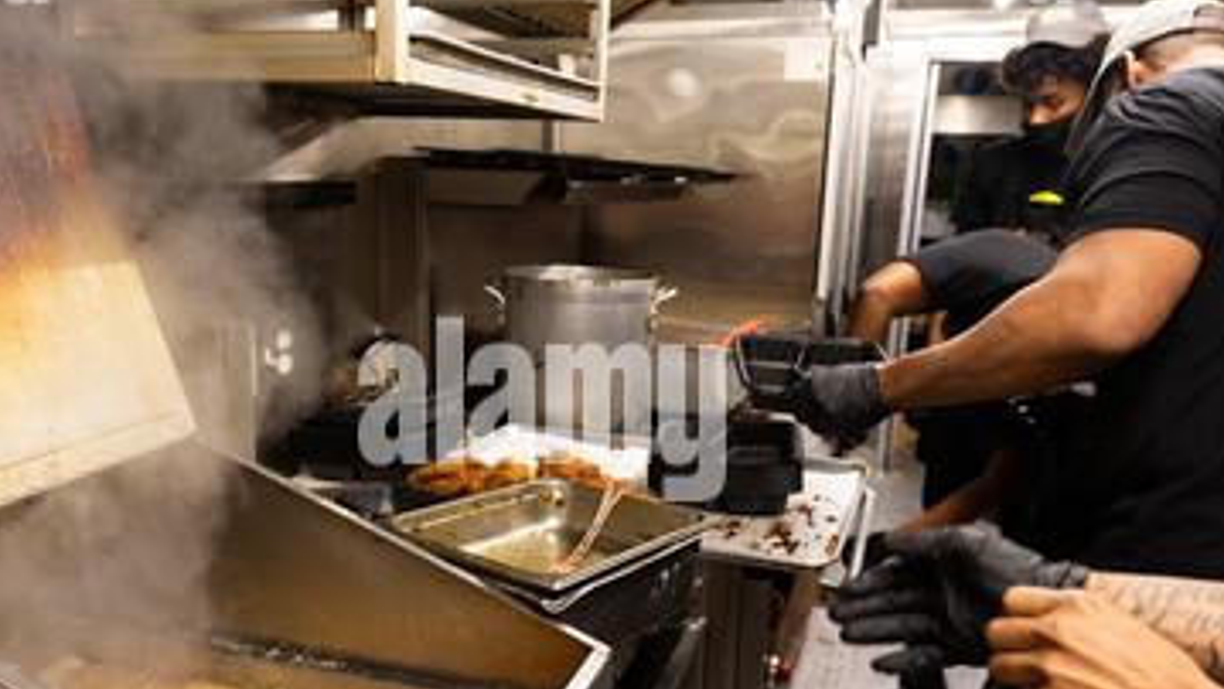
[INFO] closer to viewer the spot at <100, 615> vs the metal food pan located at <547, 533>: the spot at <100, 615>
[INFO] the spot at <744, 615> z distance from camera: 1.9 metres
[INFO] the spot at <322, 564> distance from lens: 1.4 metres
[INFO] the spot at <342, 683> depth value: 1.3 metres
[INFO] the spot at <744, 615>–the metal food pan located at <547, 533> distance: 0.4 metres
